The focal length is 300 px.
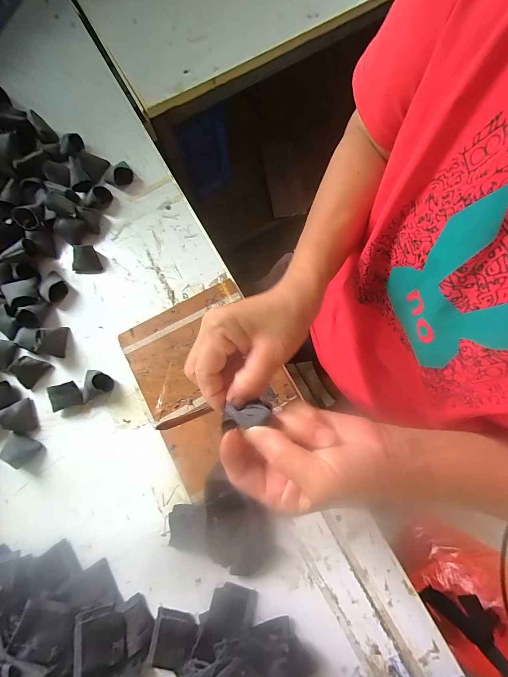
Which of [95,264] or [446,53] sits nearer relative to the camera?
[446,53]

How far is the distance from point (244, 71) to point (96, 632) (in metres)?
0.829

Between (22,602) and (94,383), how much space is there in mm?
247

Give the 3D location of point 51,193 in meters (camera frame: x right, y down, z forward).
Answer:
(-0.286, -0.205, 0.422)

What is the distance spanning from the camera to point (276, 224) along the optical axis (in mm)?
1092

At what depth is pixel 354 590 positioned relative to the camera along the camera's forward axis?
352 mm

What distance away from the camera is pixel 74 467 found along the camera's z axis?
392 mm

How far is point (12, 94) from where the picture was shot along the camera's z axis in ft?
1.671

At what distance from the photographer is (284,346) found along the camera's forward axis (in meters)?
0.204

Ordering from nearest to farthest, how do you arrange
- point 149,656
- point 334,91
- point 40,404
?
1. point 149,656
2. point 40,404
3. point 334,91

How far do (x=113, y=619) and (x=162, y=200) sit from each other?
1.802ft

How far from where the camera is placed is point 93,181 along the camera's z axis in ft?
1.514

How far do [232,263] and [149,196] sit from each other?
70.9 cm

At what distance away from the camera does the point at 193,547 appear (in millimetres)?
360

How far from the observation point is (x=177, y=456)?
0.376 metres

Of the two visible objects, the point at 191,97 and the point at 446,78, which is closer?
the point at 446,78

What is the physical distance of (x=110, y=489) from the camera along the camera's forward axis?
0.387 meters

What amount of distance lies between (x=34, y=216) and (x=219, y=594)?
0.550 metres

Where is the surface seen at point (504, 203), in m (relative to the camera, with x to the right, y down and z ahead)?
(0.132, -0.071, 0.158)

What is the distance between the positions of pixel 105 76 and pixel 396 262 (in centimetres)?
59.7

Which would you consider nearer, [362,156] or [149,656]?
[362,156]

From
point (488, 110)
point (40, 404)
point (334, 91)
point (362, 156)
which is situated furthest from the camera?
point (334, 91)

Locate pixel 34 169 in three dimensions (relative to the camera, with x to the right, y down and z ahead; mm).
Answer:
(-327, -252, 444)
